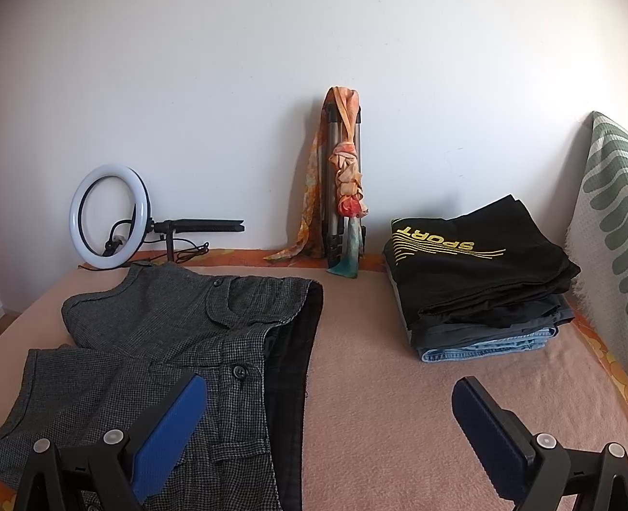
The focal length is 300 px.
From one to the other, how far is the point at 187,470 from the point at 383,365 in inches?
9.58

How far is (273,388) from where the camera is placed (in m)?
0.285

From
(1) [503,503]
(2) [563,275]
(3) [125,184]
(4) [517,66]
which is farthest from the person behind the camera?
(3) [125,184]

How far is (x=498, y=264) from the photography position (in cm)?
34.0

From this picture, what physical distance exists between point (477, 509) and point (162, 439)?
0.840ft

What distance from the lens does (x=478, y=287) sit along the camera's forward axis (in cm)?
29.1

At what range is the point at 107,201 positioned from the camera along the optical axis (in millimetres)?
616

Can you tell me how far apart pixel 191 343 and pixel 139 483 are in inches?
12.13

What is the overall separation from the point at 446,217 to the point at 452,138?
0.526 ft

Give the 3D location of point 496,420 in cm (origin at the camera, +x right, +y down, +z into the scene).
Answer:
(5.5, 4.8, 6.7)

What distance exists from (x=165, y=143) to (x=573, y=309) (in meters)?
0.897

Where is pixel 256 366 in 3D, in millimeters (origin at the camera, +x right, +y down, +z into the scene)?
(-62, 115, 295)

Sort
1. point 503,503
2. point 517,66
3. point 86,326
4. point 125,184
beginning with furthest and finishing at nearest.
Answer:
point 125,184, point 517,66, point 86,326, point 503,503

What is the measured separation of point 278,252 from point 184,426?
19.67 inches

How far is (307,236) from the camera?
22.36 inches

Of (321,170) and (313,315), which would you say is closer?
(313,315)

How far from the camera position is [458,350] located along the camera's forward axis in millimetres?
319

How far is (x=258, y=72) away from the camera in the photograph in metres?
0.485

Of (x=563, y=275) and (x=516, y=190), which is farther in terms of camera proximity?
(x=516, y=190)

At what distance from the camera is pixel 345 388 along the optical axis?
0.297m

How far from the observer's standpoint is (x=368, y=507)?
0.173 m

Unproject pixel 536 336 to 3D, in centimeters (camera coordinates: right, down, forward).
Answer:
(30.8, 10.5, 31.7)

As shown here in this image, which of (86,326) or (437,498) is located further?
(86,326)
